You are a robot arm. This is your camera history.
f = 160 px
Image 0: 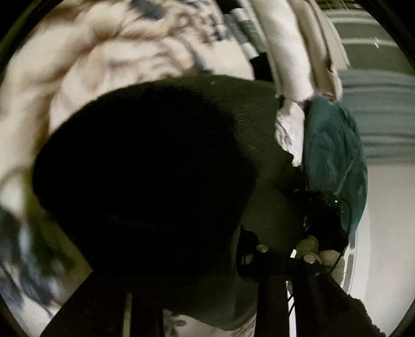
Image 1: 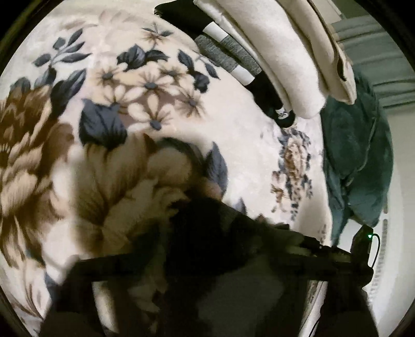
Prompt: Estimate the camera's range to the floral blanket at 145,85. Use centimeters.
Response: I'd estimate 12.4 centimeters.

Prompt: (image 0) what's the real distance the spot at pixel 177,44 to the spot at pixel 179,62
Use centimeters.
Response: Around 3.0 centimeters.

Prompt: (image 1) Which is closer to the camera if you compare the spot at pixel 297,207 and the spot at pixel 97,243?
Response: I'd say the spot at pixel 97,243.

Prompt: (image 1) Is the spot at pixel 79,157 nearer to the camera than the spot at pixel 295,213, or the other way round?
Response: The spot at pixel 79,157.

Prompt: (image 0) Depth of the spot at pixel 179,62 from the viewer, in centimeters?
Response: 14.5 centimeters from the camera.

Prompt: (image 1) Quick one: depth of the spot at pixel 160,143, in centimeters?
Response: Around 13.3 centimeters.

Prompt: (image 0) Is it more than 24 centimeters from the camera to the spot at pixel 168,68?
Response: No

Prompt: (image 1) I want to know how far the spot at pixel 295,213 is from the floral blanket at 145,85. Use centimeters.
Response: Looks like 32.8 centimeters.

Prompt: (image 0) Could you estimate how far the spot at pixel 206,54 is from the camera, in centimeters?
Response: The camera is 18.0 centimeters from the spot at pixel 206,54.

